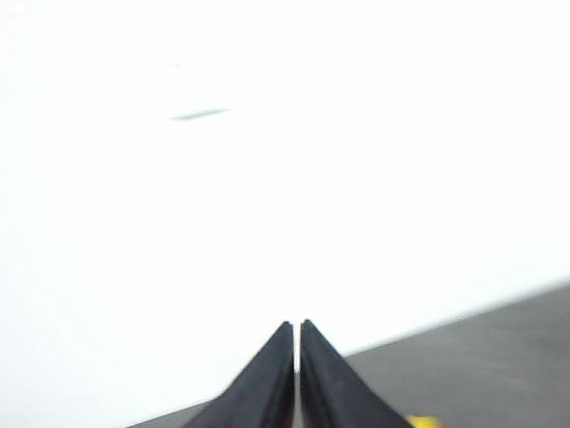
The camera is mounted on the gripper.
Along the camera's viewing axis, the surface at (7, 91) is 26.3 inches out.
Looking through the camera, the surface at (442, 393) is about 27.1 inches away.
From the viewpoint, the surface at (76, 246) is farther than the surface at (334, 373) by approximately 24.3 inches.
From where the picture was taken, the surface at (65, 19) is about 26.6 inches away.
The camera is separated from the surface at (503, 332) by 31.8 inches.
Relative to the camera, the surface at (280, 133) sits at a depth of 30.1 inches.
